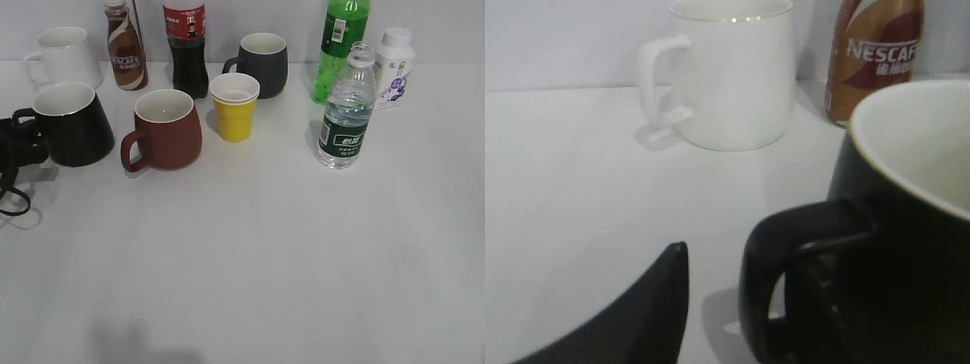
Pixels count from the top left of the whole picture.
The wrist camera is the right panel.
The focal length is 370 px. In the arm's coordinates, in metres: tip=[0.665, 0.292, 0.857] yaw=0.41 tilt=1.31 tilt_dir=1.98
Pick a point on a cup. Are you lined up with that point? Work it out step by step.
Cup: pixel (909, 220)
Spot straight below the gripper: (734, 340)
Gap right in the picture ≈ 0.036 m
Gap up in the picture ≈ -0.017 m, ignoring height (the point only appears above the landing spot because of the viewpoint)
Picture right, in the arm's axes = (cos(yaw), sin(yaw)) = (cos(0.41), sin(0.41)) = (0.917, 0.399)
Picture up, in the arm's axes = (-sin(yaw), cos(yaw)) = (-0.399, 0.917)
Move = gap right × picture right + gap up × picture up = 0.036 × (0.917, 0.399) + (-0.017) × (-0.399, 0.917) = (0.040, -0.001) m
Goal = tip + move = (0.665, 0.292) + (0.040, -0.001) = (0.705, 0.291) m
Distance to move = √(0.040² + (-0.001)²) = 0.040 m
Lined up (within 0.02 m)? 0.040 ≥ 0.02, so no
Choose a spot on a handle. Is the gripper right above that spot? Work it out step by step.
Handle: pixel (788, 258)
Spot straight below the gripper: (734, 340)
Gap right in the picture ≈ 0.012 m
Gap up in the picture ≈ -0.015 m, ignoring height (the point only appears above the landing spot because of the viewpoint)
Picture right, in the arm's axes = (cos(yaw), sin(yaw)) = (cos(0.41), sin(0.41)) = (0.917, 0.399)
Picture up, in the arm's axes = (-sin(yaw), cos(yaw)) = (-0.399, 0.917)
Move = gap right × picture right + gap up × picture up = 0.012 × (0.917, 0.399) + (-0.015) × (-0.399, 0.917) = (0.017, -0.009) m
Goal = tip + move = (0.665, 0.292) + (0.017, -0.009) = (0.682, 0.283) m
Distance to move = √(0.017² + (-0.009)²) = 0.019 m
Lined up (within 0.02 m)? 0.019 < 0.02, so yes
